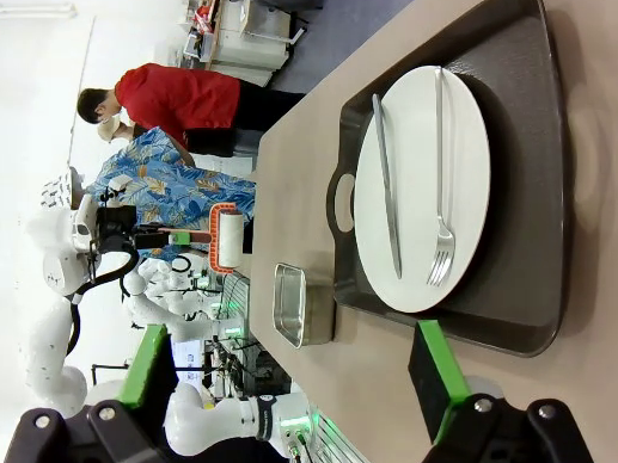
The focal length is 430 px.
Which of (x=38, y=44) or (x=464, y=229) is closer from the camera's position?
(x=464, y=229)

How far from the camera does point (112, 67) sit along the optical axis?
4.348 m

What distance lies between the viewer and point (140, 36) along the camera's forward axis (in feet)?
14.279

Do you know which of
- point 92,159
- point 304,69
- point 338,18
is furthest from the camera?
point 92,159

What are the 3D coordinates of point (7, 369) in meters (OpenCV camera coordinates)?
(-3.424, 1.611, 3.909)

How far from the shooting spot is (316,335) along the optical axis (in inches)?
25.66

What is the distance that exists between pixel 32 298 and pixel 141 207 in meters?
3.428

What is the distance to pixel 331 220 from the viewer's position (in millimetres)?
667

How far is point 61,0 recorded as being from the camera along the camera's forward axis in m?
3.829

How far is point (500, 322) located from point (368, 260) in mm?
217

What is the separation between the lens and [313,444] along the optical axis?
1.069 m

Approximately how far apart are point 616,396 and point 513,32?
30.2 cm

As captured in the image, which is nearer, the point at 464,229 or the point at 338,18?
the point at 464,229

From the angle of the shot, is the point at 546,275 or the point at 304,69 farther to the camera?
the point at 304,69

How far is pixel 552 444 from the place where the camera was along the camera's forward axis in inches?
3.02

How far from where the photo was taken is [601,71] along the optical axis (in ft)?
0.793

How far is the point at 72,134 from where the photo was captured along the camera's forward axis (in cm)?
408.6

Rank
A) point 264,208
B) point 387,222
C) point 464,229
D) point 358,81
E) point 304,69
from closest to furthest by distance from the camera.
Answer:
point 464,229
point 387,222
point 358,81
point 264,208
point 304,69

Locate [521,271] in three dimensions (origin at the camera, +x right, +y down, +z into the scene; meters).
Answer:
(0.169, 0.033, 0.314)

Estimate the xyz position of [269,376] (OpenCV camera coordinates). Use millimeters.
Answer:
(-215, 801, 2282)

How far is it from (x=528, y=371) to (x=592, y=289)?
88 mm

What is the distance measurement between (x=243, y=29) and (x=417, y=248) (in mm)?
3953

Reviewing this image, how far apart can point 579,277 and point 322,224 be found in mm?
521
